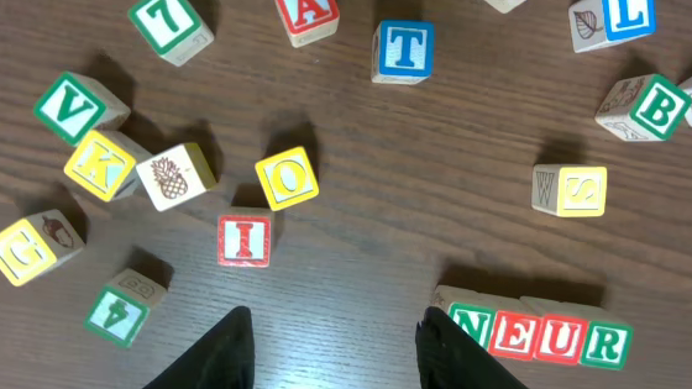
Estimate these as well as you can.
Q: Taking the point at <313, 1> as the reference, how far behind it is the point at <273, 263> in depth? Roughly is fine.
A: 0.05 meters
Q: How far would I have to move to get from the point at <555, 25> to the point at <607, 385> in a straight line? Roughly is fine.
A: 0.26 meters
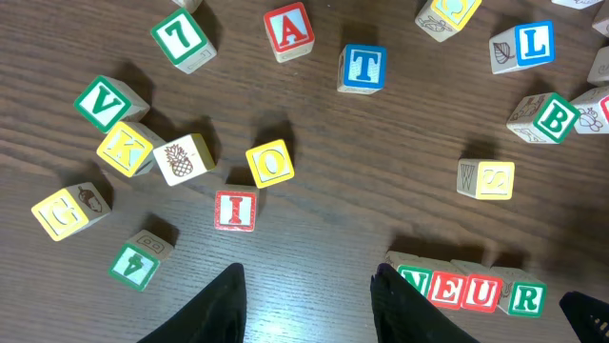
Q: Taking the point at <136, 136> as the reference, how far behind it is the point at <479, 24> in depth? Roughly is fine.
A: 0.04 meters
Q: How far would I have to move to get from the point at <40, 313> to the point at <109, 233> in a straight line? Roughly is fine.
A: 0.09 meters
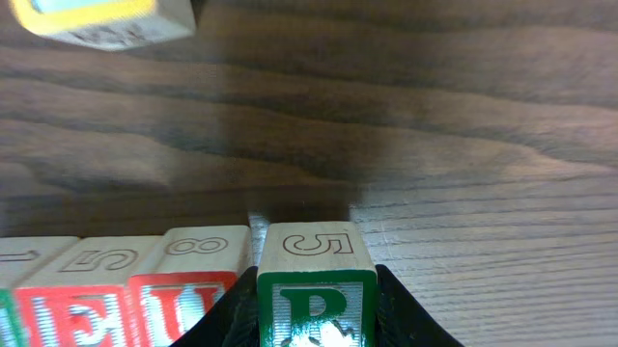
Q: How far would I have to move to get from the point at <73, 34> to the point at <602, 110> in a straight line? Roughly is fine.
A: 0.17 meters
